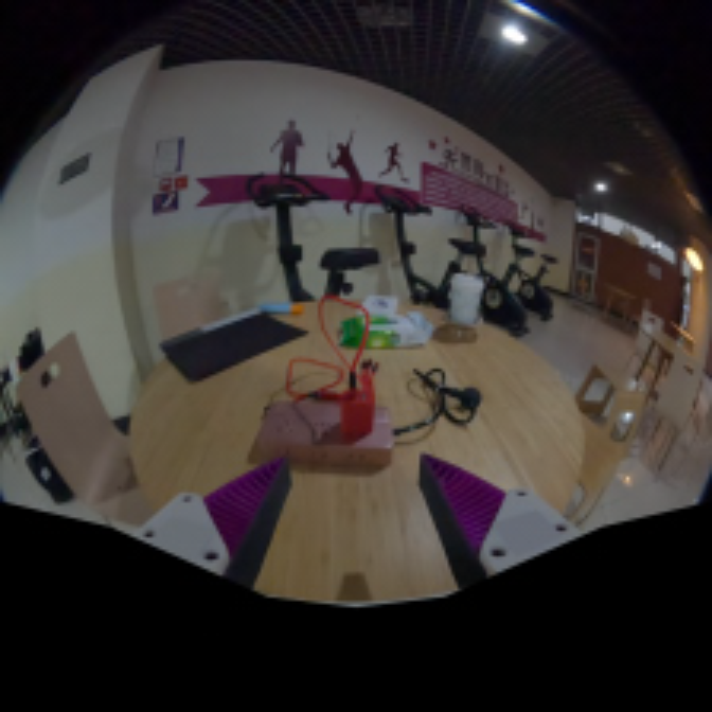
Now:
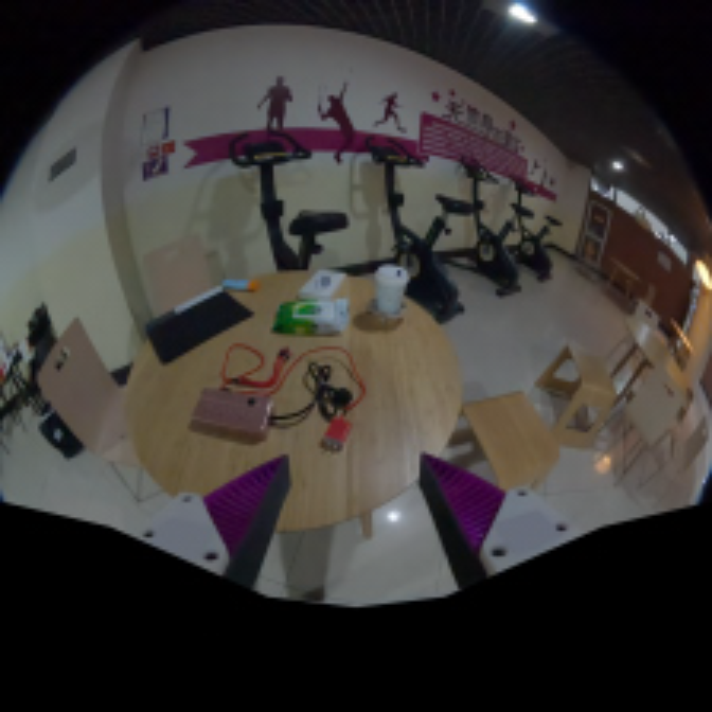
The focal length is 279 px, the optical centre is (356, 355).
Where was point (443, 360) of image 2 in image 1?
[535, 363]
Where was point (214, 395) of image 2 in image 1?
[289, 412]
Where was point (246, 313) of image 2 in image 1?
[296, 332]
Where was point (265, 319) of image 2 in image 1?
[325, 336]
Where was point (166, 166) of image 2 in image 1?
[177, 202]
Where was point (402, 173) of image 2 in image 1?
[409, 223]
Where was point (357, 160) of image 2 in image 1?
[366, 211]
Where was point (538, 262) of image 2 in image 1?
[539, 303]
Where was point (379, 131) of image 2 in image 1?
[385, 182]
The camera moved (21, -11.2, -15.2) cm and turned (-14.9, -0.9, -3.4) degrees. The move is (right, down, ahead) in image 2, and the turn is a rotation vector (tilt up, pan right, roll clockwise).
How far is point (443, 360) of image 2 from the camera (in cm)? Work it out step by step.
Match in image 1: (535, 363)
Lens distortion: too large to triangulate
Depth ≈ 69.3 cm
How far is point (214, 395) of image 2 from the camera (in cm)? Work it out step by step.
Match in image 1: (289, 412)
Lens distortion: too large to triangulate
Depth ≈ 51.3 cm
